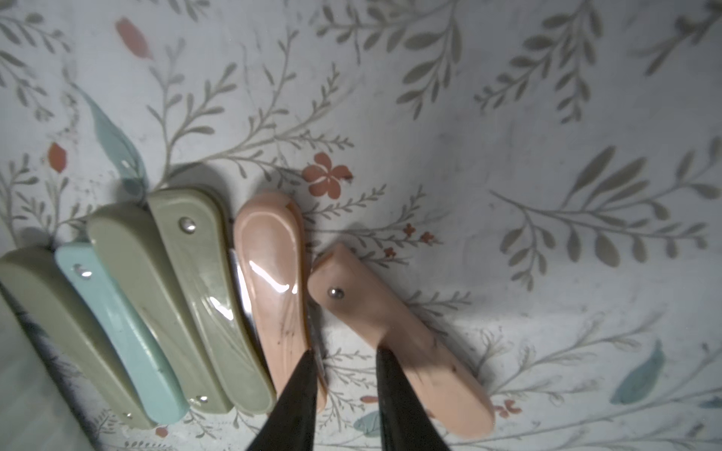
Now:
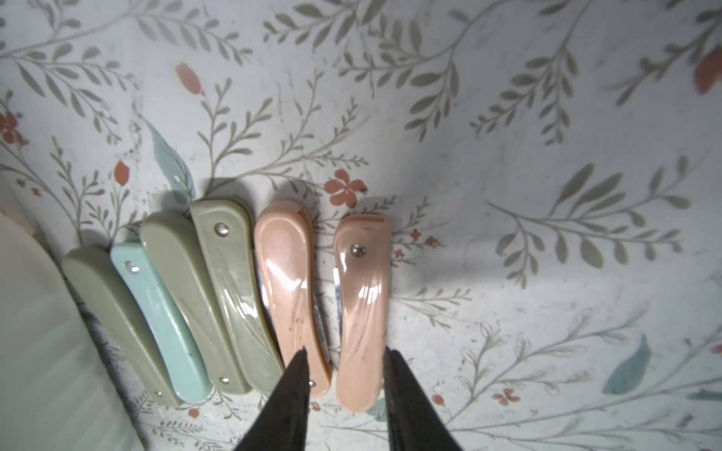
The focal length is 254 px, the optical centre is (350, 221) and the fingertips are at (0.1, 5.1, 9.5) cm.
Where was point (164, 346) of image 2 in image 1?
[130, 362]
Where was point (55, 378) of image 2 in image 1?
out of view
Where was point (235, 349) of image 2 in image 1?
[213, 364]
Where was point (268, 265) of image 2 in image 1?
[252, 269]
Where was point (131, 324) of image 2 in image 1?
[87, 338]
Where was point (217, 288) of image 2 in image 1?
[187, 294]
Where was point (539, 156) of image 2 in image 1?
[553, 137]
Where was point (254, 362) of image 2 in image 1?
[236, 379]
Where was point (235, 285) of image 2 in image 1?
[208, 291]
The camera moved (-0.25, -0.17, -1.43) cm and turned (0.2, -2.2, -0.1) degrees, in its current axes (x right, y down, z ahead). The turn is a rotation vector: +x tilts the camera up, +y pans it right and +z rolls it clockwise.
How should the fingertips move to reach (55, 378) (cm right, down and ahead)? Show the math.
Match in image 1: out of view, so can't triangulate
Depth by eye ≈ 12.2 cm
Right of the camera ≈ -14.2 cm
Down from the camera ≈ 7.1 cm
From the fingertips = (right, down, depth) − fingertips = (-14.2, 7.1, 12.2) − (0.1, 5.1, 9.5) = (-14.3, 2.0, 2.7) cm
Would the fingertips close on that exact spot? no
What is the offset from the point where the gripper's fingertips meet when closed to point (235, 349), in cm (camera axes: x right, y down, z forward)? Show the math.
Match in image 1: (213, 364)
Lens distortion: small
Without the rotation = (213, 364) rotated by (-0.2, 2.2, 0.1) degrees = (225, 362)
Disparity in y = 362 − 349 = 13 px
Pixels from centre = 362 − 221 = 141 px
Depth = (focal length × move down − pixels from centre × move ahead) ÷ disparity = (254 × (-0.17) − 141 × (-1.43)) ÷ 13 = (-43.18 − (-201.63)) ÷ 13 = 158.45 ÷ 13 = 12.2 cm
Right of the camera ≈ -5.5 cm
Down from the camera ≈ 5.8 cm
From the fingertips = (right, down, depth) − fingertips = (-5.5, 5.8, 12.2) − (0.1, 5.1, 9.5) = (-5.6, 0.7, 2.7) cm
Would the fingertips close on that exact spot? no
